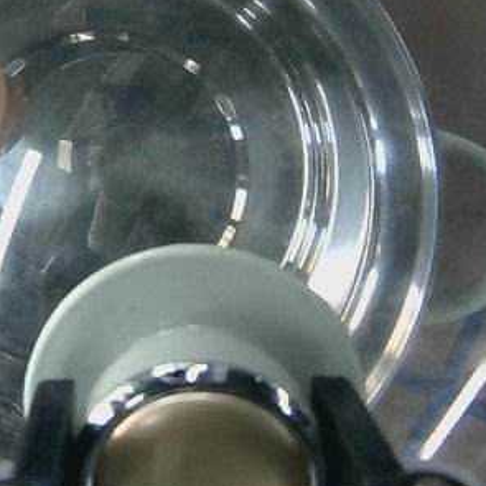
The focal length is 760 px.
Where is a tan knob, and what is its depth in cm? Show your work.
Pixel: (201, 462)
Endpoints: (98, 462), (308, 462)
Apparent size = 308 - 98 = 210 px
True size ≈ 3.6 cm
Distance = focal length · true size / apparent size = 760 · 3.6 / 210 = 13.0 cm
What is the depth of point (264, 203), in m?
0.303
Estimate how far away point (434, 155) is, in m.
0.270
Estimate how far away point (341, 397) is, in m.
0.143
